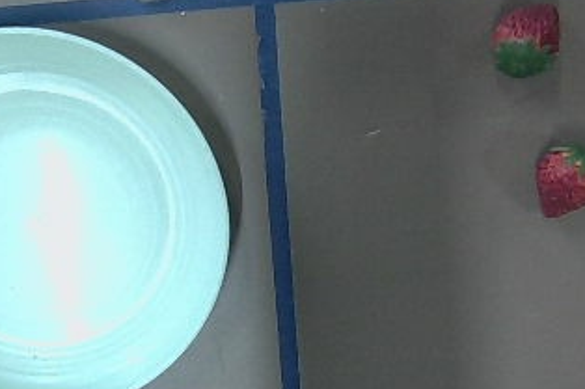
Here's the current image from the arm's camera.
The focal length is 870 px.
Prompt: Where should a robot be, left or right of the strawberry @ <528, 30>, to push it away from the side edge of the picture it's nearest?
Response: right

Prompt: Is the strawberry @ <528, 30> closer to the image's right edge than to its left edge?
Response: yes

